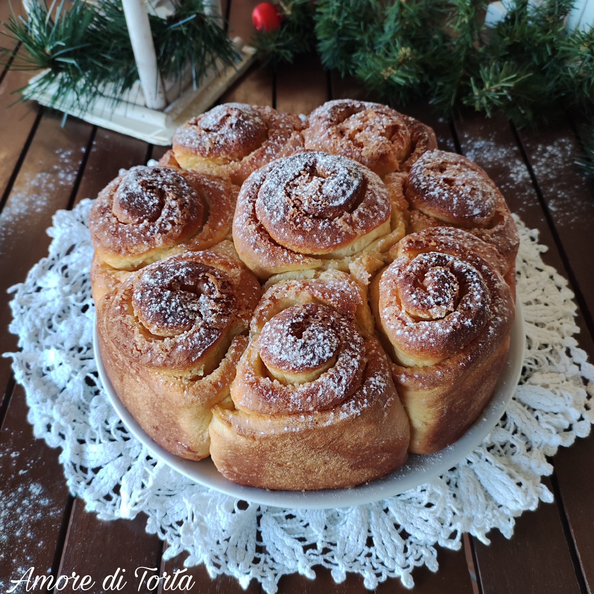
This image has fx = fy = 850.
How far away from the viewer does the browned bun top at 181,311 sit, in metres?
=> Maybe 0.468m.
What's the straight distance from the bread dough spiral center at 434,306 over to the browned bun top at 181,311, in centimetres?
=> About 13.8cm apart.
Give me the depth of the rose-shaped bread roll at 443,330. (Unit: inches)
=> It's about 18.0in away.
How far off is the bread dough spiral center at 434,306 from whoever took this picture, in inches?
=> That's 18.2in.
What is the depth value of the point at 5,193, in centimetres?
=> Maybe 69.8cm.
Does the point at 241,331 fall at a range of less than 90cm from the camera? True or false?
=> True.
